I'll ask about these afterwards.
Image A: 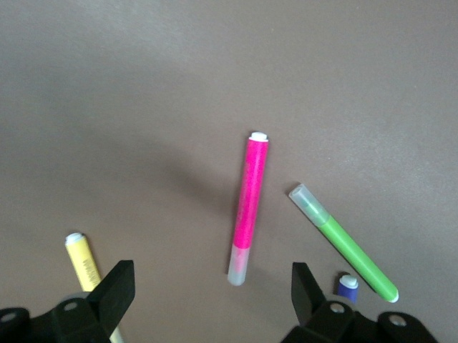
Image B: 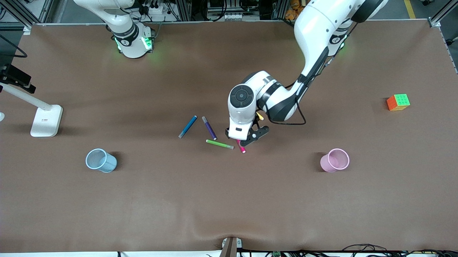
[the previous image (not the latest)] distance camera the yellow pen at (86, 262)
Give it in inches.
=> ~9.8 inches.
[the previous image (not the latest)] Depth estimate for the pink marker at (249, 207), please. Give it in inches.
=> ~8.8 inches.
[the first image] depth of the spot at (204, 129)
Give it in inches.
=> ~8.9 inches.
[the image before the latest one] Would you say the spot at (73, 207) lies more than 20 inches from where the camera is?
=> No.
